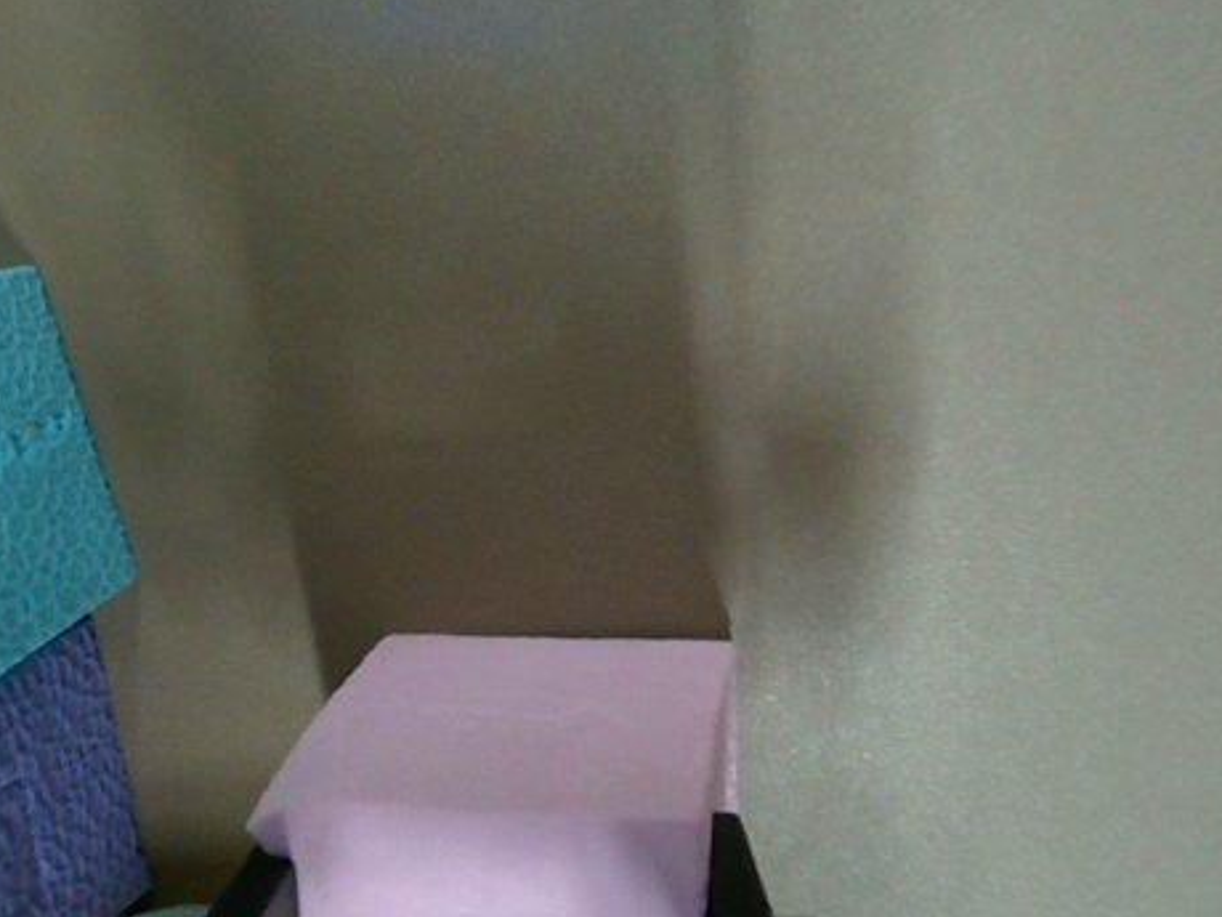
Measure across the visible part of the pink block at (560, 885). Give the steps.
True span ≈ 5.1 cm
Edges: (301, 885), (702, 885)
Apparent span = 702 − 301 = 401 px
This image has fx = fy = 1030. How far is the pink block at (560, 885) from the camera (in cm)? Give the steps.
Distance = focal length × true span / apparent span = 1030 × 5.1 / 401 = 13.1 cm
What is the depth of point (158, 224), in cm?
17.1
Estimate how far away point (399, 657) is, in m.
0.175
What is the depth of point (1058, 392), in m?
0.160
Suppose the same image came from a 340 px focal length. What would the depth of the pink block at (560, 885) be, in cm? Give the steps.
Distance = focal length × true span / apparent span = 340 × 5.1 / 401 = 4.3 cm
